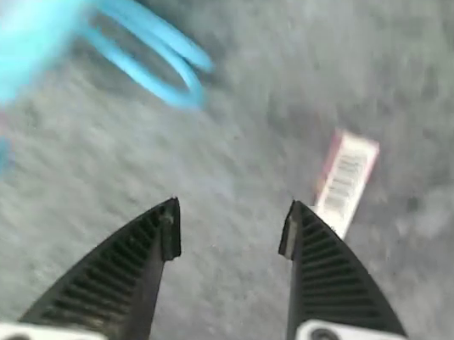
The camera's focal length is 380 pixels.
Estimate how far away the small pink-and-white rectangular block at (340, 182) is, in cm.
17.3
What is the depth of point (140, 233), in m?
0.112
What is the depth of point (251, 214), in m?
0.184
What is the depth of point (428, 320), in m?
0.205
